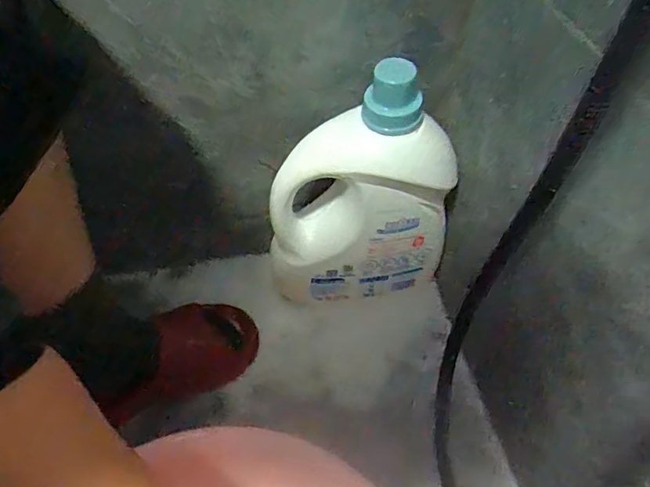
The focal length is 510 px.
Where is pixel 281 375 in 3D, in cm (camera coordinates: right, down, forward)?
(-5.2, 15.8, 61.0)

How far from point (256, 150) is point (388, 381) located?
12.12 inches

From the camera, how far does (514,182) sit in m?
0.512

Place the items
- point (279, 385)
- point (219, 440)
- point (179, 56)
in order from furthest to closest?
point (279, 385) > point (179, 56) > point (219, 440)

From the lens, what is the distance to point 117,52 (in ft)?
1.498

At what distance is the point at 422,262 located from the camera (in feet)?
2.030

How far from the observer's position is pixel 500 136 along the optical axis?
0.492 meters

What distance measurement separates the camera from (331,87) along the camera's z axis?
522 mm

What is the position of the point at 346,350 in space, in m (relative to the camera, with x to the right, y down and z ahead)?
(0.026, 0.131, 0.624)

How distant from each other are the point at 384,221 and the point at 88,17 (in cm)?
33.2

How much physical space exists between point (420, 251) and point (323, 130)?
0.188 m

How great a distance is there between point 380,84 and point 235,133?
0.573ft

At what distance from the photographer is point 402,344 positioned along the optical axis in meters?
0.616

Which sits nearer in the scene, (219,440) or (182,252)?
(219,440)

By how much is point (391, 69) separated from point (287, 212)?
192 millimetres

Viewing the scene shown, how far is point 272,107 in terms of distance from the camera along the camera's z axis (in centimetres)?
53.4

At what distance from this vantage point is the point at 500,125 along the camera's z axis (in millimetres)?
494

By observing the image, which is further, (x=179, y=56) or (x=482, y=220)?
(x=482, y=220)

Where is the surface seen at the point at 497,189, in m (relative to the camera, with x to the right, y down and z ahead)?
(0.177, -0.055, 0.525)

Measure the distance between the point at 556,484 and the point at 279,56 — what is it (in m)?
0.499

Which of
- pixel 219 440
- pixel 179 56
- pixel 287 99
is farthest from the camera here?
pixel 287 99

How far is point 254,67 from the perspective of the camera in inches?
19.66
